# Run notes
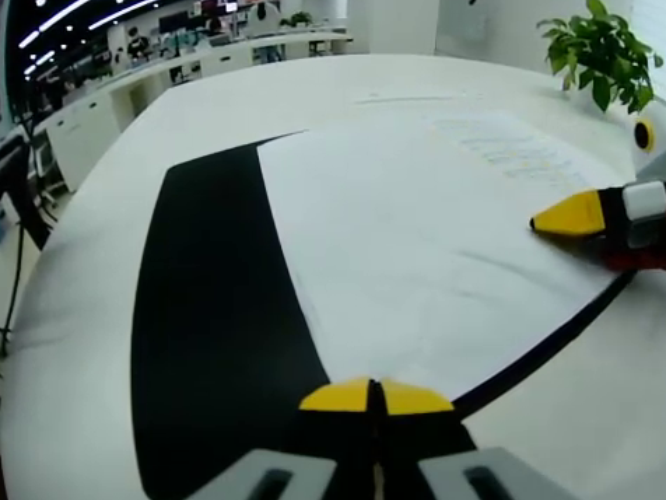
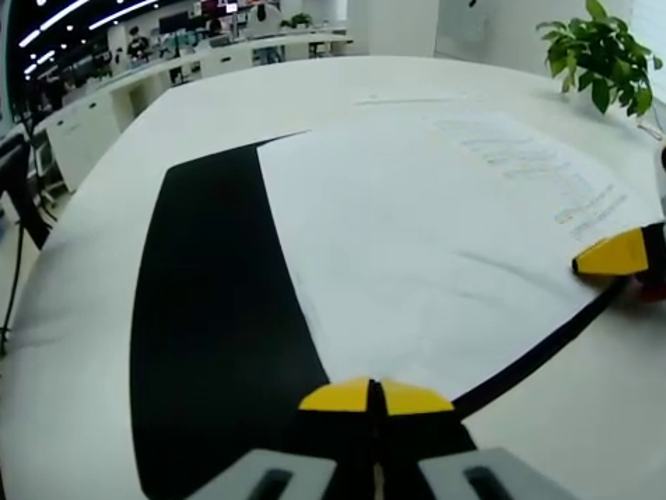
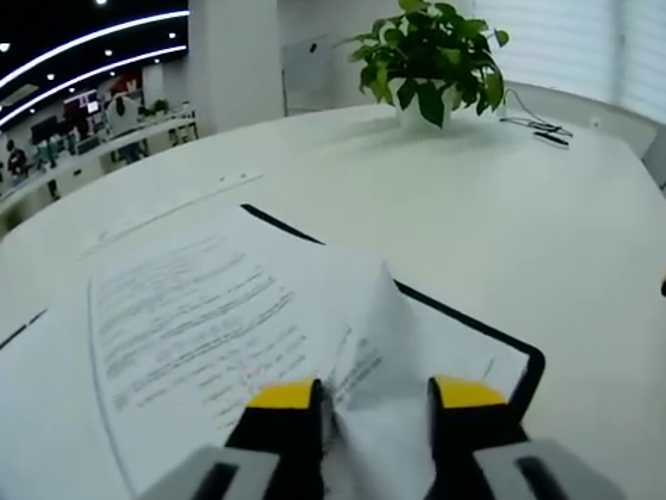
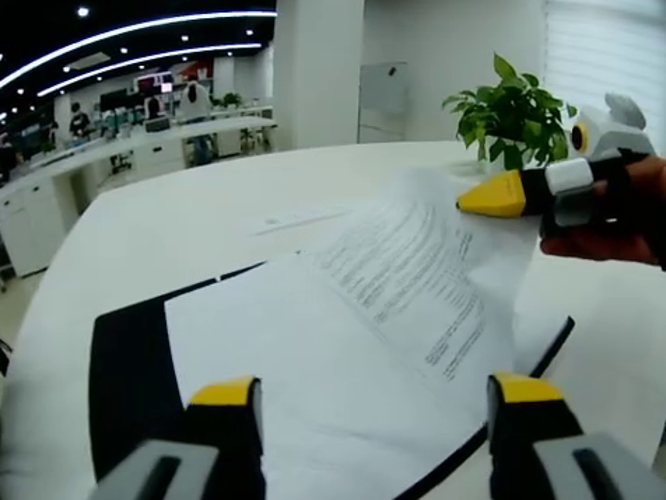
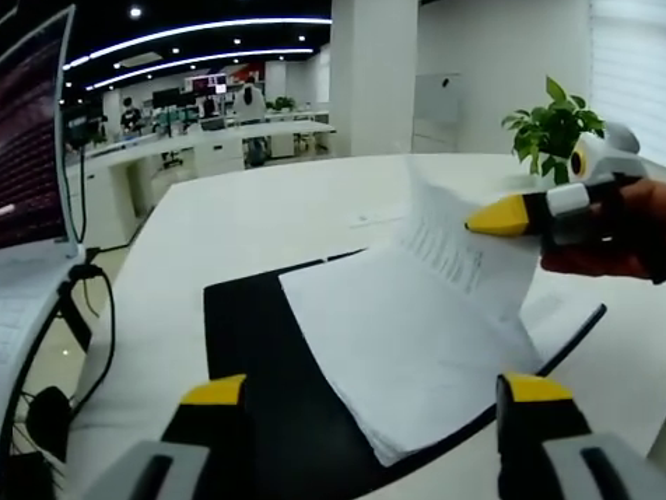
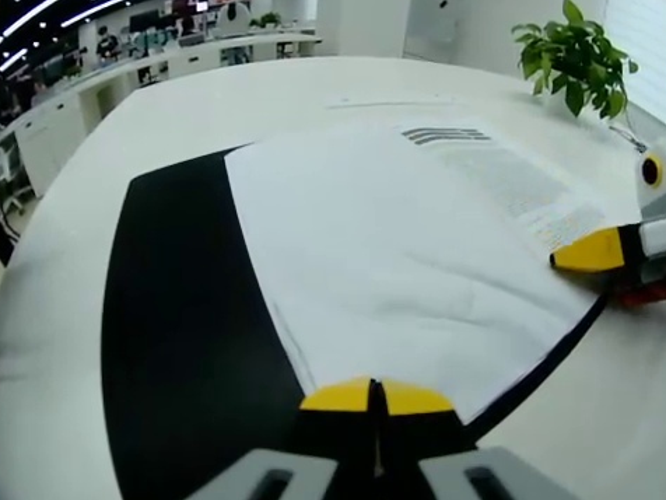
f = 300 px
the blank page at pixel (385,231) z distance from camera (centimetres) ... 19.2
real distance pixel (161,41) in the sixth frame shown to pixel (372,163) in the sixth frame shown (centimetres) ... 562.3
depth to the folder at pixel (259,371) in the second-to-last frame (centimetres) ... 26.8
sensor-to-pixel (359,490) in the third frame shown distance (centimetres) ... 8.0
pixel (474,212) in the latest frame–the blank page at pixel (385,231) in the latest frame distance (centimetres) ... 7.7
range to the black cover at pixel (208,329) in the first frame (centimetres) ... 15.0
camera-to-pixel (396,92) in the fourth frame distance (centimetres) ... 287.8
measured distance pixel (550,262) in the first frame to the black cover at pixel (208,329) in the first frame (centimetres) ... 21.3
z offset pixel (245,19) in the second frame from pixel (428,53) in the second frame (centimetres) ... 91.9
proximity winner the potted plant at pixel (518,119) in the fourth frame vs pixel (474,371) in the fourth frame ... pixel (474,371) in the fourth frame
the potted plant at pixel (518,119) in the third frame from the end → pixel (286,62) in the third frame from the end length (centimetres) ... 252.3
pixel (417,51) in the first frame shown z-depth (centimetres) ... 238.4
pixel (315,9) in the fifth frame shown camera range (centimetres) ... 402.6
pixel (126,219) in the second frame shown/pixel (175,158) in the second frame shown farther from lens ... pixel (175,158) in the second frame shown
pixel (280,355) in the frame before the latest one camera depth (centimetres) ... 28.8
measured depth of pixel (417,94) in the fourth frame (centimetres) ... 272.2
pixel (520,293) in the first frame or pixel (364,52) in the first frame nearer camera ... pixel (520,293) in the first frame
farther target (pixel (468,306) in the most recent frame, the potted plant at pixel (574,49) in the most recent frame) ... potted plant at pixel (574,49) in the most recent frame
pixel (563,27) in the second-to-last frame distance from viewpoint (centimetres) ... 137.2
